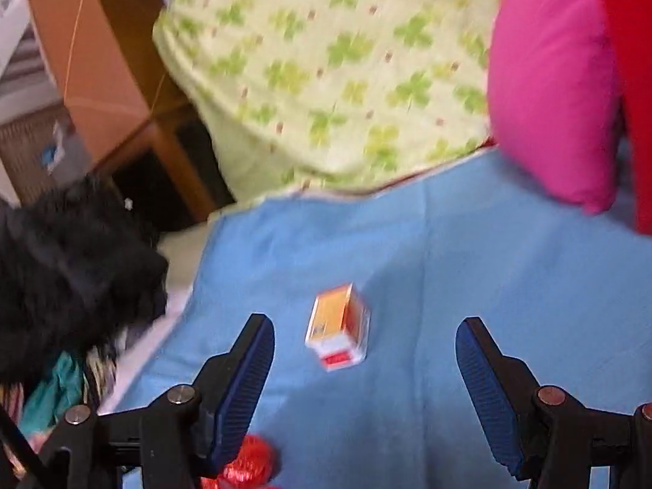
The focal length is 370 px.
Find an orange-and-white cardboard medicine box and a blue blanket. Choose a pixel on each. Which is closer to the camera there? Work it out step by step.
Orange-and-white cardboard medicine box: at (339, 318), depth ≈ 37.0 cm
Blue blanket: at (396, 488), depth ≈ 22.9 cm
Depths: 22.9 < 37.0
Closer to the camera: blue blanket
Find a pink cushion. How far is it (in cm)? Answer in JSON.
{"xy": [554, 90], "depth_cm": 39.8}
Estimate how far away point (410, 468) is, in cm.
24.1
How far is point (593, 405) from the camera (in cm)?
21.1
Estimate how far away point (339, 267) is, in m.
0.585
